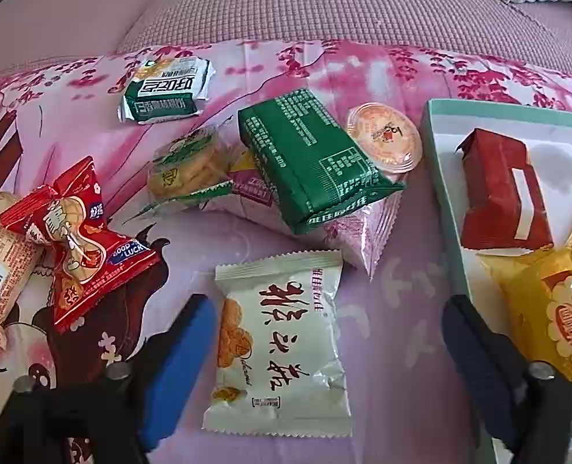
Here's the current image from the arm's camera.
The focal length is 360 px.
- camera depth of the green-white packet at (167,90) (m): 0.231
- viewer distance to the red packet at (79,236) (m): 0.167
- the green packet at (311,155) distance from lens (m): 0.156
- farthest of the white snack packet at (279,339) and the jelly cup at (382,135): jelly cup
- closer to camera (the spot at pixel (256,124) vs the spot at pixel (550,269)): spot at pixel (550,269)
